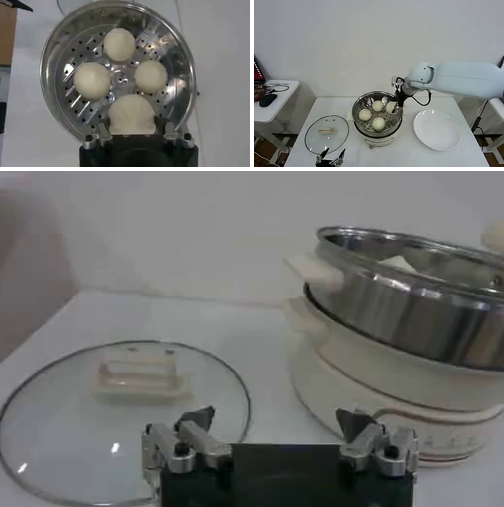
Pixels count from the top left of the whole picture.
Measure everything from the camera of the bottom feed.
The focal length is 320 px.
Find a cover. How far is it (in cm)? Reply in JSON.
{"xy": [61, 436], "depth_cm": 34.4}
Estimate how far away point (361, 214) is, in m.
0.64
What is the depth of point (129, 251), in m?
0.64
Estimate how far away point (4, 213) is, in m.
0.59
